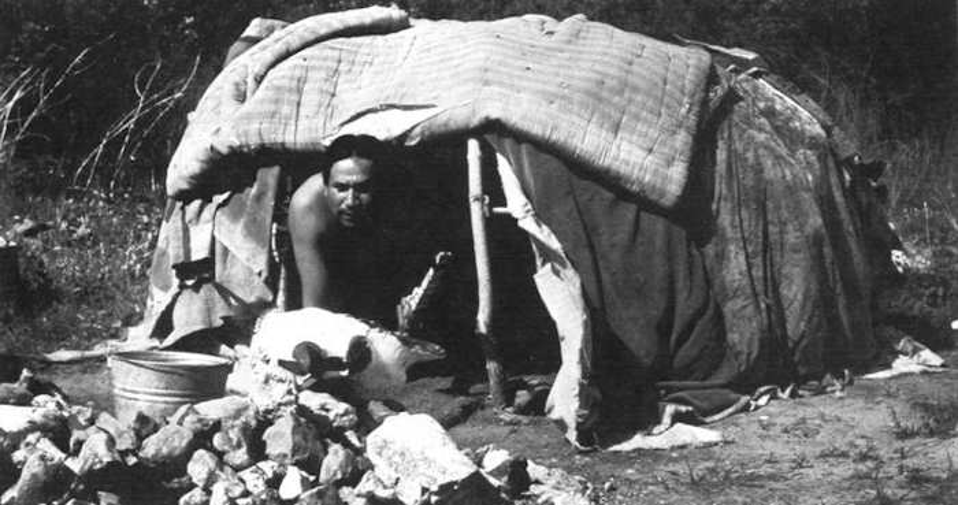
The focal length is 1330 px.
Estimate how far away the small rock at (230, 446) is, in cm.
416.8
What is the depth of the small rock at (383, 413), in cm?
502.1
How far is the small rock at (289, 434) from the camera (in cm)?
418.0
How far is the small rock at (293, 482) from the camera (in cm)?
402.3
